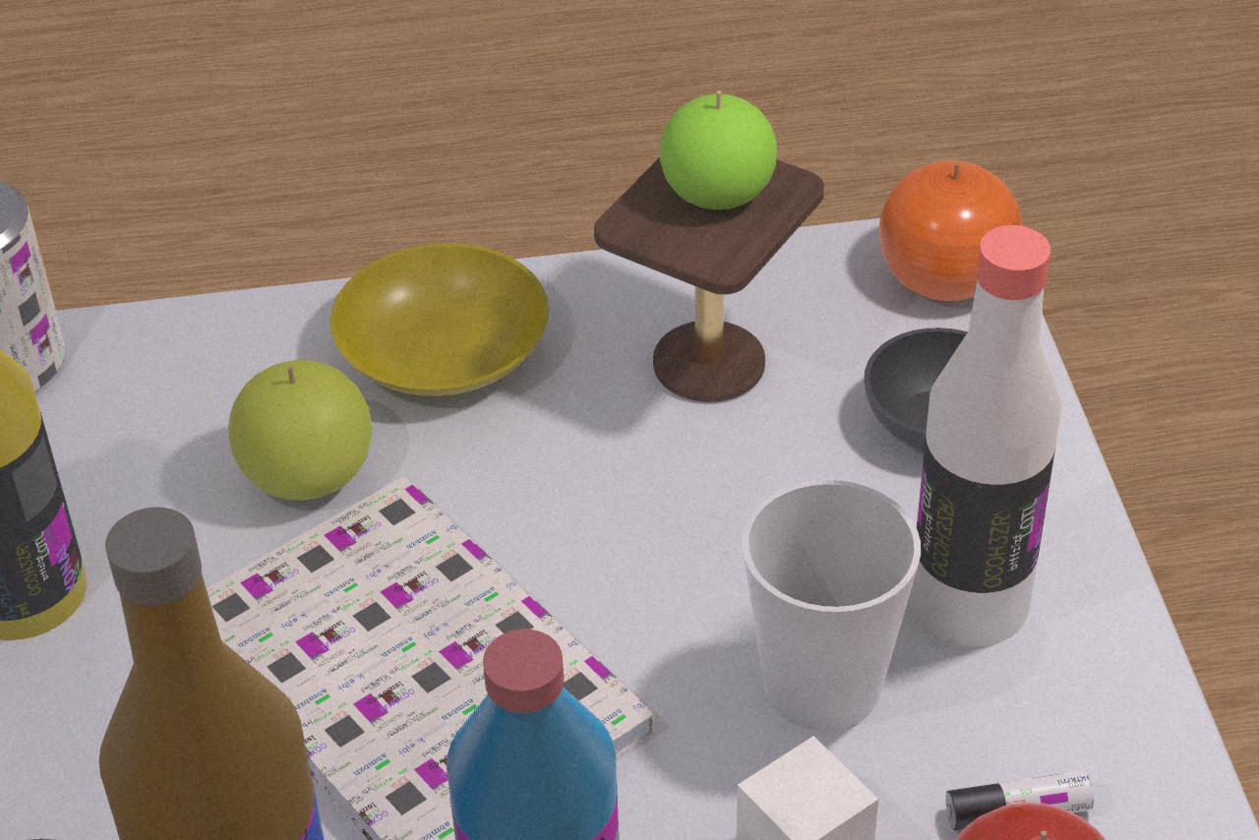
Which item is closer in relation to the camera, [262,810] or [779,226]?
[262,810]

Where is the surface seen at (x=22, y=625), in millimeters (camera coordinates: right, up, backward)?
(-301, -102, -1126)

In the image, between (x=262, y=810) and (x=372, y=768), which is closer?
(x=262, y=810)

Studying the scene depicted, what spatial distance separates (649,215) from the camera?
46.45 inches

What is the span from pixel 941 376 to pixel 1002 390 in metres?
0.037

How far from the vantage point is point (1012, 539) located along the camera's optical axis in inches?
41.96

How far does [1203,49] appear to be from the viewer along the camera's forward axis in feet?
8.396

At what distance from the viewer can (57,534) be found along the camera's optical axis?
110.9 centimetres

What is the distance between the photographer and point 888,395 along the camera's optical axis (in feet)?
4.040

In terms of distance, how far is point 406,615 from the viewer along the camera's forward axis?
1119 mm

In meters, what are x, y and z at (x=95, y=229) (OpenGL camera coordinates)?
(-0.557, 0.199, -2.371)

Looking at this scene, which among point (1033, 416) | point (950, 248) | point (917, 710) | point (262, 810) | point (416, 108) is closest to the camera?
point (262, 810)

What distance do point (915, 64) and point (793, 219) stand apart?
142.6cm

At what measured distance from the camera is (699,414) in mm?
1238

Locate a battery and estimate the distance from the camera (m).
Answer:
[1036,789], 1.034 m

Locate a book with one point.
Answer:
[394, 653]

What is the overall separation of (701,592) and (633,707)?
93 mm

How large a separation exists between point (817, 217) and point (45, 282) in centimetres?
124.2

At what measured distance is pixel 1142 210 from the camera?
92.85 inches
